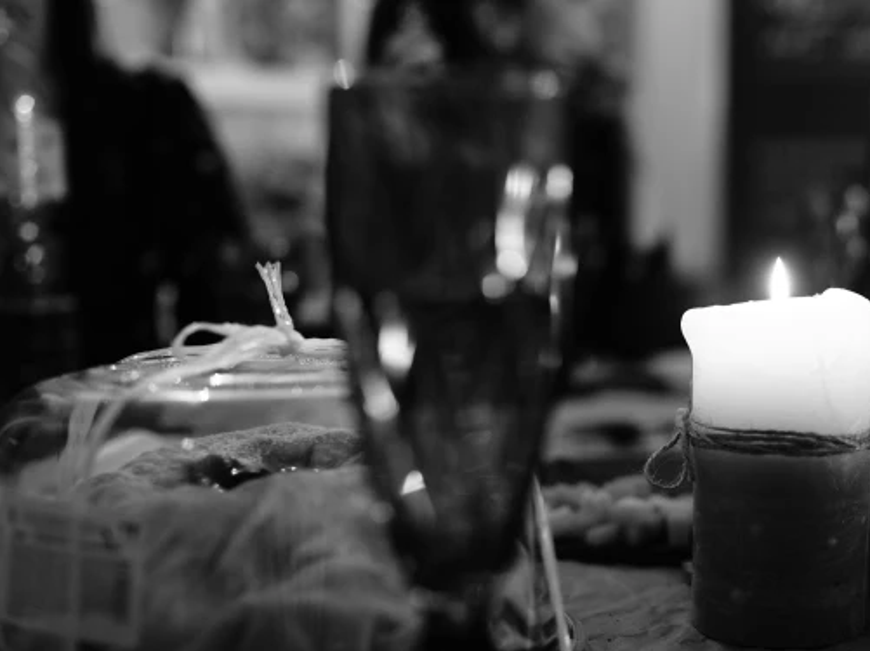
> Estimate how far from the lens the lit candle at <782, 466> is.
Somewhere near 58.7 centimetres.
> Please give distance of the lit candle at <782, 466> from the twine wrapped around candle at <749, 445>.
Close to 1.2 centimetres.
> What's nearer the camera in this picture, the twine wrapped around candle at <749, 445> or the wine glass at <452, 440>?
That's the wine glass.
